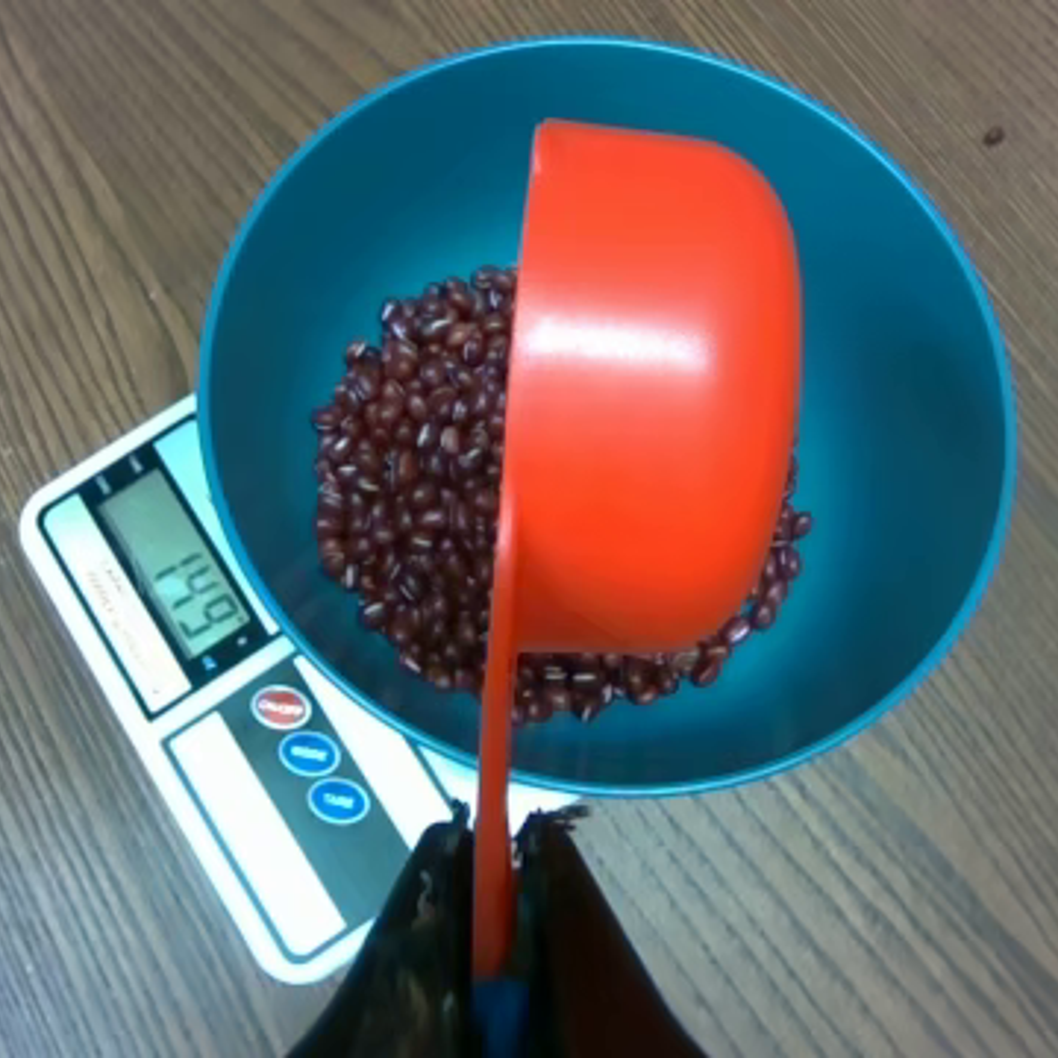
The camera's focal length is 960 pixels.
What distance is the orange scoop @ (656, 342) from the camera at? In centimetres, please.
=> 10.1 centimetres from the camera.
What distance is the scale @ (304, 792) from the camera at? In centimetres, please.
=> 24.8 centimetres from the camera.
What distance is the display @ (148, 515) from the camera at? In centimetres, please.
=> 26.5 centimetres from the camera.
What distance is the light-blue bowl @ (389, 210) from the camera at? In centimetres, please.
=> 23.3 centimetres from the camera.
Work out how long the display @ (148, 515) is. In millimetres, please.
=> It's 51 millimetres long.
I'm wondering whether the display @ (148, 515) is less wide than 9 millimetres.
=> no
